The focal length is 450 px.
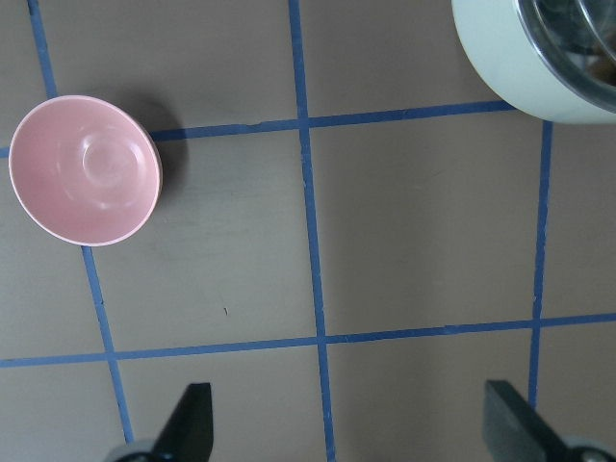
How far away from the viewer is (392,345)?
501 mm

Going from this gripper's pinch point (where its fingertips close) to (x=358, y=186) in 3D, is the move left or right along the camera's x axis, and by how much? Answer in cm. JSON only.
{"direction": "right", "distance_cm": 3.5}

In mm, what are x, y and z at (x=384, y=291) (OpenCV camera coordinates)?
(79, 66, 484)

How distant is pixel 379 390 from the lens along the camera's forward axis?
51.7cm

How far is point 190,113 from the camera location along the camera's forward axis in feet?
1.427

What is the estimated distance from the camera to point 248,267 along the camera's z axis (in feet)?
1.567

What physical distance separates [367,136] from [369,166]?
3.0 centimetres

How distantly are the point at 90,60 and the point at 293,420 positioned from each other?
0.443 meters

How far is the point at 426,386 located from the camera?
20.29 inches

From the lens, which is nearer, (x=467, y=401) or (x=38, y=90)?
(x=38, y=90)

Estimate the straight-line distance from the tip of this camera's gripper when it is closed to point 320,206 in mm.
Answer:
311

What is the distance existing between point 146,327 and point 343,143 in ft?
0.969

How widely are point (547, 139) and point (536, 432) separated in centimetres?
39.8

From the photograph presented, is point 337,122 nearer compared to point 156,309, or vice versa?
point 337,122

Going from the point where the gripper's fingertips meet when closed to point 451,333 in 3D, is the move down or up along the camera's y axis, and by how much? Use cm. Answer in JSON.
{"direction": "down", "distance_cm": 5.7}

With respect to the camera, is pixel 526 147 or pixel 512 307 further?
pixel 512 307

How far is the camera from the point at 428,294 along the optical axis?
0.485 m

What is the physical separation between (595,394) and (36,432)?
0.666 m

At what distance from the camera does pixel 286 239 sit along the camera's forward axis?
18.48 inches

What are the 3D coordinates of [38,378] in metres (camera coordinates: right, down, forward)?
(-0.317, 0.172, 0.514)

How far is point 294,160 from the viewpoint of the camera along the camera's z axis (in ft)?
1.467

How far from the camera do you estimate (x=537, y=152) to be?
44.5 centimetres

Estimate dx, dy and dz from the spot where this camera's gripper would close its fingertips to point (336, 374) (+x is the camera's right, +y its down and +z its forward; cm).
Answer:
(1.6, 10.8, 35.1)

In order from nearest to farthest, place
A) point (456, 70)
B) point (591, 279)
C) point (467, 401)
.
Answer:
point (456, 70) < point (591, 279) < point (467, 401)

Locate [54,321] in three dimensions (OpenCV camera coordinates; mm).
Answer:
(-287, 102, 495)

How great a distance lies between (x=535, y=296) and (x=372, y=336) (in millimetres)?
183

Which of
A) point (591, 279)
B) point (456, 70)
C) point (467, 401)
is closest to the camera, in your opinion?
point (456, 70)
